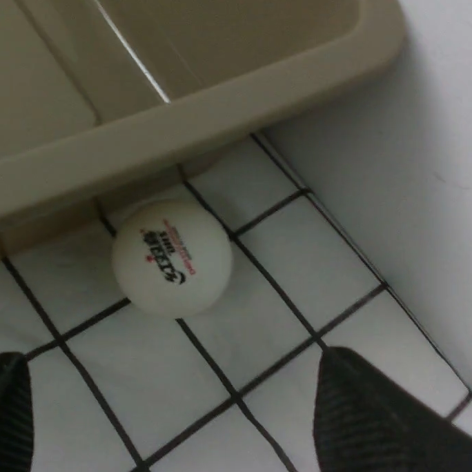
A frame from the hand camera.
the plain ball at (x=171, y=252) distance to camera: 8 inches
